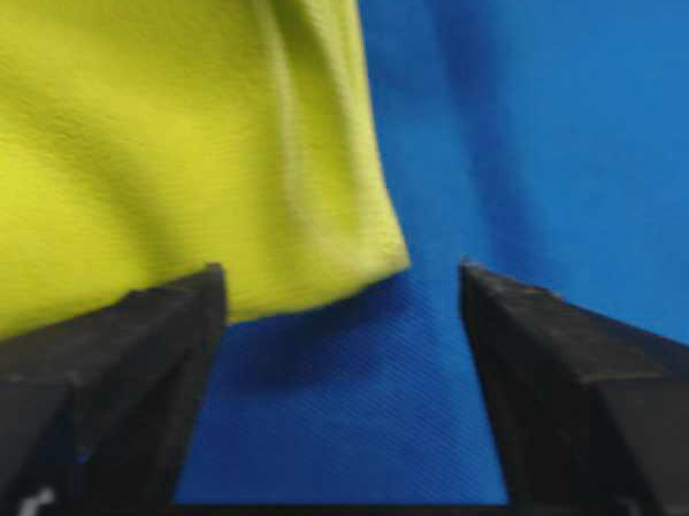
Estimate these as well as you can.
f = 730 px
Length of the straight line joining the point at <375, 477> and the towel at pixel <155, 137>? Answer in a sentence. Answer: The distance of the point at <375, 477> from the towel at pixel <155, 137> is about 3.8 in.
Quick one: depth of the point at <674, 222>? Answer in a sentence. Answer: The point at <674, 222> is at a depth of 7.4 in.
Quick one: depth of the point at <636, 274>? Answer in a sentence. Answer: The distance from the camera to the point at <636, 274> comes out to 7.3 in.
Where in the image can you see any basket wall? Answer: I don't see the basket wall anywhere in the frame.
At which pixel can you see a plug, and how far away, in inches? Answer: I can't find the plug in this picture.
